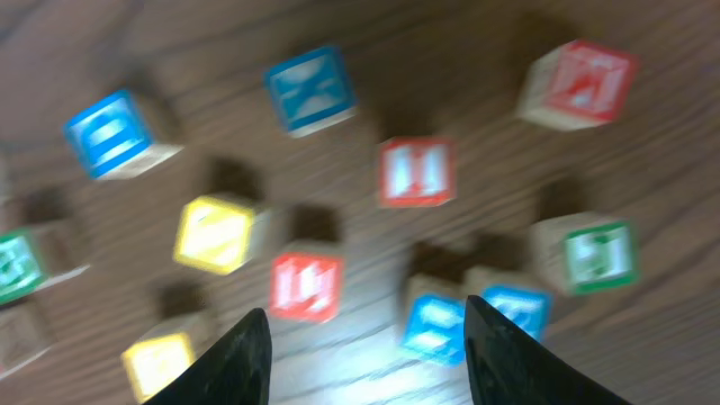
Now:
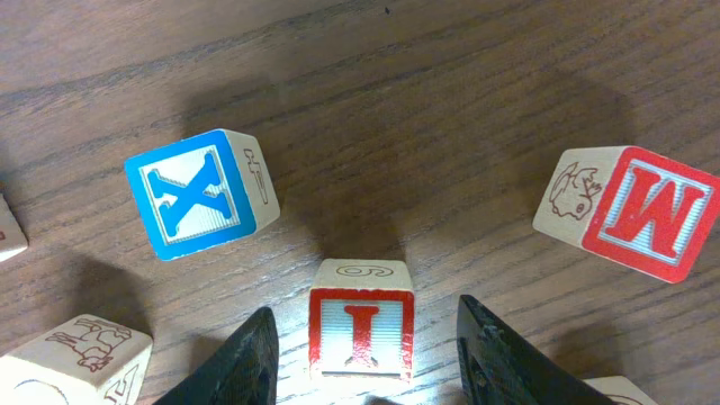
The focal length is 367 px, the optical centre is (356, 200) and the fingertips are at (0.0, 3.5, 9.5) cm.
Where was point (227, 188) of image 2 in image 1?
[332, 83]
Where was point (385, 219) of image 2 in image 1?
[427, 113]
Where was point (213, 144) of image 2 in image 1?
[323, 54]
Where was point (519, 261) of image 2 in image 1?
[511, 139]
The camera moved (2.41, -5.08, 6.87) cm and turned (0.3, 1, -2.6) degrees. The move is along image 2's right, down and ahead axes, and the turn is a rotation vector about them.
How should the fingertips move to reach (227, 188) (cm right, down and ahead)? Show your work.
In image 1: (332, 83)
Lens distortion: small
Without the rotation = (332, 83) rotated by (-0.3, -1, 2.6) degrees = (331, 84)
Parallax in x = 331 - 227 = 104 px
Pixels from centre = 331 - 356 = -25 px
Depth = (focal length × move right - pixels from centre × move ahead) / parallax = (367 × 2.41 - (-25) × 6.87) / 104 = (884.47 - (-171.75)) / 104 = 1056.22 / 104 = 10.2 cm
Right of the camera = (x - centre x) × depth / focal length = (227 - 356) × 10.2 / 367 = -3.6 cm
Down from the camera = (y - centre y) × depth / focal length = (188 - 200) × 10.2 / 367 = -0.3 cm
From the fingertips = (right, down, depth) - fingertips = (-3.6, -0.3, 10.2) - (0.0, 3.5, 9.5) = (-3.6, -3.8, 0.7) cm
Between the fingers? no
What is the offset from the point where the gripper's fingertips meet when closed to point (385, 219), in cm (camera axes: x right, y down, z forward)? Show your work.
In image 1: (427, 113)
Lens distortion: small
Without the rotation = (427, 113) rotated by (-0.3, -1, 2.6) degrees = (424, 118)
Parallax in y = 118 - 219 = -101 px
Pixels from centre = 118 - 200 = -82 px
Depth = (focal length × move down - pixels from centre × move ahead) / parallax = (367 × (-5.08) - (-82) × 6.87) / (-101) = (-1864.36 - (-563.34)) / (-101) = -1301.02 / (-101) = 12.9 cm
Right of the camera = (x - centre x) × depth / focal length = (385 - 356) × 12.9 / 367 = 1.0 cm
Down from the camera = (y - centre y) × depth / focal length = (219 - 200) × 12.9 / 367 = 0.7 cm
From the fingertips = (right, down, depth) - fingertips = (1.0, 0.7, 12.9) - (0.0, 3.5, 9.5) = (1.0, -2.8, 3.4) cm
Between the fingers? no
